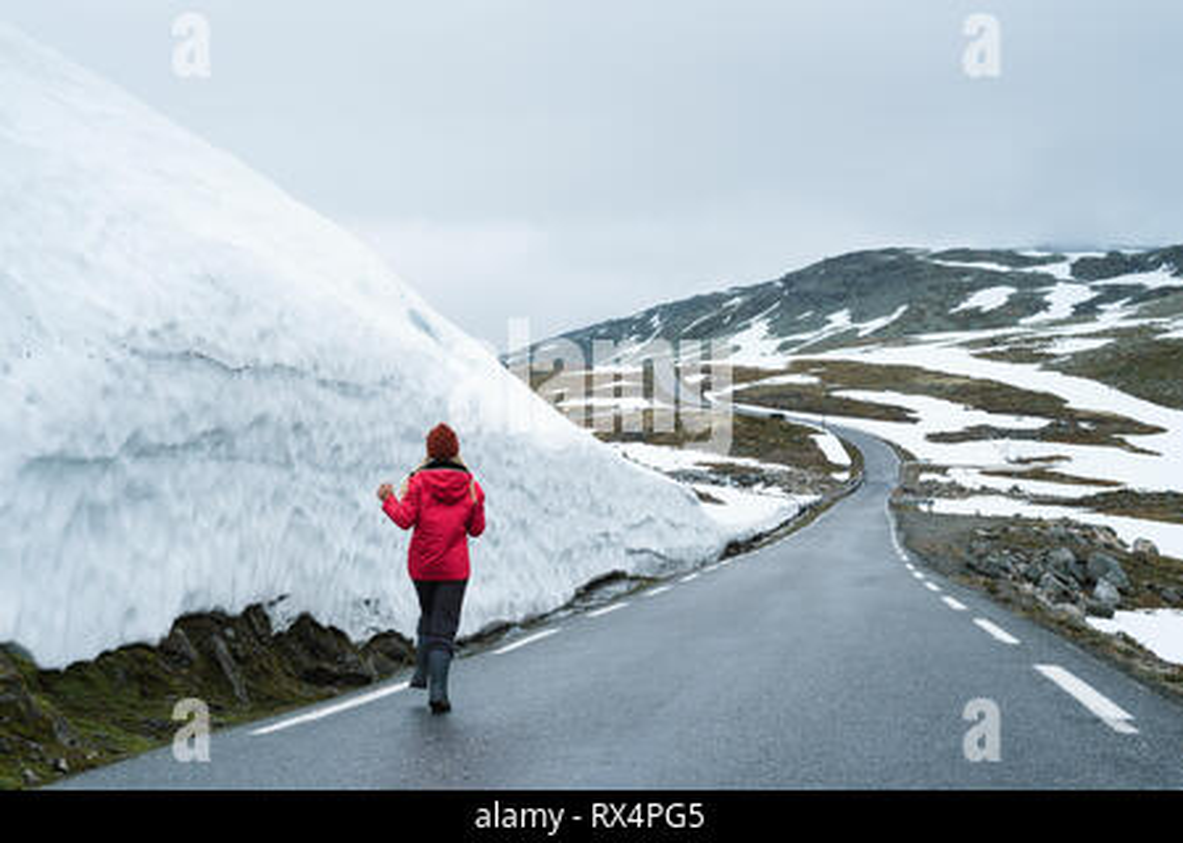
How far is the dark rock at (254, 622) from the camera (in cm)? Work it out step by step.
Edge pixels: (248, 605), (266, 639)
Physical size ≈ 34.9 cm
Apparent size = √((266 - 248)² + (639 - 605)²) = 38 px
Focal length ≈ 840 px
Depth = focal length × physical size / apparent size = 840 × 34.9 / 38 = 771.5 cm
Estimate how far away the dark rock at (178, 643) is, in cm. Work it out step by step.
Edge pixels: (172, 628), (192, 664)
Physical size ≈ 33.0 cm
Apparent size = √((192 - 172)² + (664 - 628)²) = 41 px
Depth = focal length × physical size / apparent size = 840 × 33.0 / 41 = 676.1 cm
